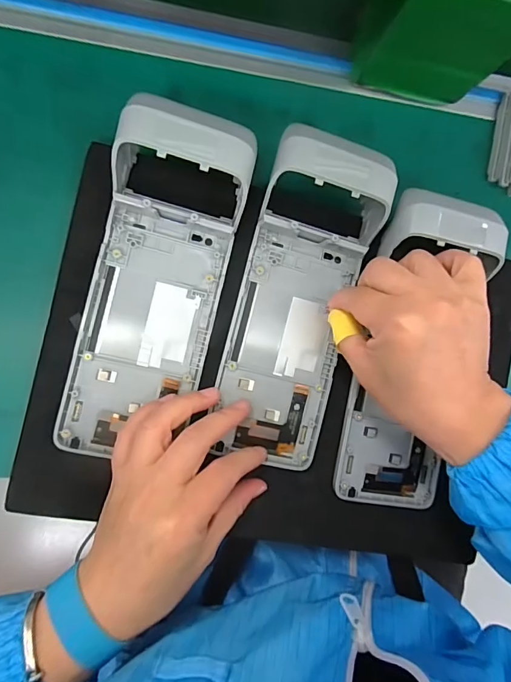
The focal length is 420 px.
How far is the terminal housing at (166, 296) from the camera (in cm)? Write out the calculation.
Edges: (189, 107), (108, 456)
Physical size ≈ 23.3 cm
Size in pixels = √((189 − 108)² + (456 − 107)²) = 358 px
Depth = focal length × physical size / size in pixels = 420 × 23.3 / 358 = 27.3 cm
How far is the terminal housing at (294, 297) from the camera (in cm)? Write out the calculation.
Edges: (362, 146), (268, 465)
Physical size ≈ 23.2 cm
Size in pixels = √((362 − 268)² + (465 − 146)²) = 333 px
Depth = focal length × physical size / size in pixels = 420 × 23.2 / 333 = 29.3 cm
